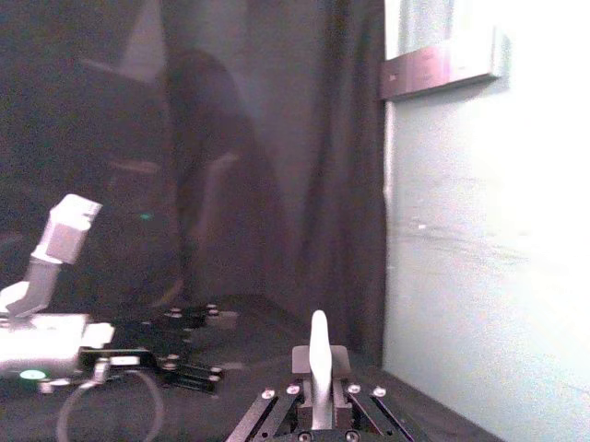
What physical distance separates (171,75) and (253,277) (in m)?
0.491

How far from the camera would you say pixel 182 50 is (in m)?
0.748

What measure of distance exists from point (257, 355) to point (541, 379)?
0.508 meters

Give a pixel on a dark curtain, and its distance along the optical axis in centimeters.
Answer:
(231, 157), 82.8 centimeters

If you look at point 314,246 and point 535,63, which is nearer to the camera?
point 535,63

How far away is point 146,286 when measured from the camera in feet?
2.643

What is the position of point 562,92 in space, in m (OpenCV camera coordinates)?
(0.440, -0.213, 0.591)

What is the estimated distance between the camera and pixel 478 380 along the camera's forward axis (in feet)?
2.432

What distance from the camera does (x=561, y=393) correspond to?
0.617 metres

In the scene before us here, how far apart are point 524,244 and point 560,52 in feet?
1.067

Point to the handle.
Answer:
(320, 364)

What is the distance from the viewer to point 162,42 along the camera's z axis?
731 millimetres

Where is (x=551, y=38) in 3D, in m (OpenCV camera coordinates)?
(0.428, -0.306, 0.599)

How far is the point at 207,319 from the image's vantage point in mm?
420

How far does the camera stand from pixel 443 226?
31.03 inches

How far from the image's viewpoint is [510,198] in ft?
2.194

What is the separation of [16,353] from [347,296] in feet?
2.359

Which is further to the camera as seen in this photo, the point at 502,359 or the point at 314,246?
the point at 314,246

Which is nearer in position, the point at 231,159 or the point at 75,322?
the point at 75,322
